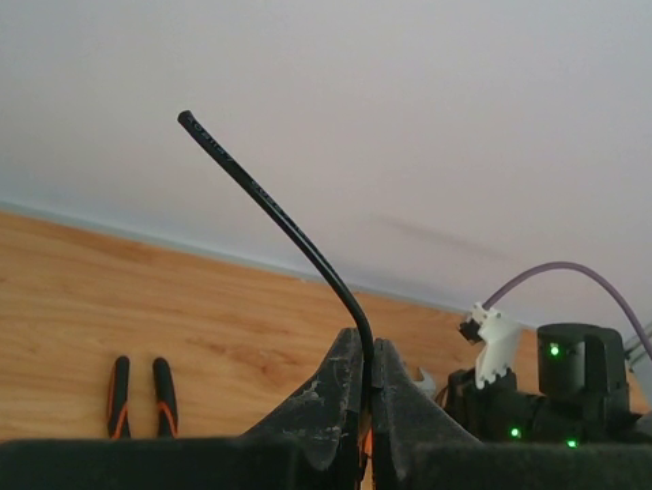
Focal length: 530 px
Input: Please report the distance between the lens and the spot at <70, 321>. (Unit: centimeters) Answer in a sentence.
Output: The range from the camera to the spot at <70, 321> is 53.6 centimetres.
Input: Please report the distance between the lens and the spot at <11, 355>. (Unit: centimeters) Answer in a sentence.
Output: The range from the camera to the spot at <11, 355> is 49.0 centimetres.
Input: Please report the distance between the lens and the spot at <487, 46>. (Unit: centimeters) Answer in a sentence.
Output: The range from the camera to the spot at <487, 46> is 55.2 centimetres.
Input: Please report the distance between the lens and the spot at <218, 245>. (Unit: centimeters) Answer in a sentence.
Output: The range from the camera to the spot at <218, 245> is 69.4 centimetres.
